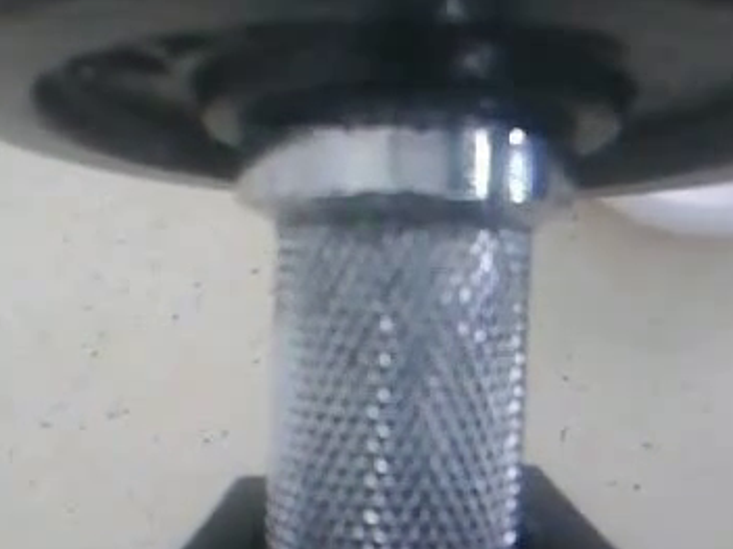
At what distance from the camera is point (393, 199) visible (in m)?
0.085

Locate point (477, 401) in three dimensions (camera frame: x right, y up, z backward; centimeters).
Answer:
(1.0, -1.1, -9.0)

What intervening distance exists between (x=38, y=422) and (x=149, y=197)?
49 mm

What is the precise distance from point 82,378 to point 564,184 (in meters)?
0.123

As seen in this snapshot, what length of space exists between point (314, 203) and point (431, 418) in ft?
0.069

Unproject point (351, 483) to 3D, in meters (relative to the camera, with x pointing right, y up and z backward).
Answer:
(-0.001, -0.018, -0.088)

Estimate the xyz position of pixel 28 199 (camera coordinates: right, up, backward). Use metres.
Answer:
(-0.069, 0.015, -0.212)

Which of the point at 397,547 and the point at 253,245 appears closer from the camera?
the point at 397,547

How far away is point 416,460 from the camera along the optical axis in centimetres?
8.8

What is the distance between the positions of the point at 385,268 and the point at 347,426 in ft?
0.047

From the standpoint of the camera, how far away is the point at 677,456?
0.541ft

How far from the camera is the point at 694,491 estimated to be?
6.37 inches

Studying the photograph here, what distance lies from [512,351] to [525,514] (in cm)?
1.8

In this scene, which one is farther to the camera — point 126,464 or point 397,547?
point 126,464

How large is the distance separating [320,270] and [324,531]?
23 millimetres

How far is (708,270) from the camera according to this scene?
0.582 feet

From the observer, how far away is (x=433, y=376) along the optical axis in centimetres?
8.8

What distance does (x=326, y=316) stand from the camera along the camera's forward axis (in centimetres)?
9.0

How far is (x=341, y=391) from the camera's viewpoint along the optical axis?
89 millimetres

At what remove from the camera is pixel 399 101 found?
8.4cm

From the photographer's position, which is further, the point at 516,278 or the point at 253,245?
the point at 253,245
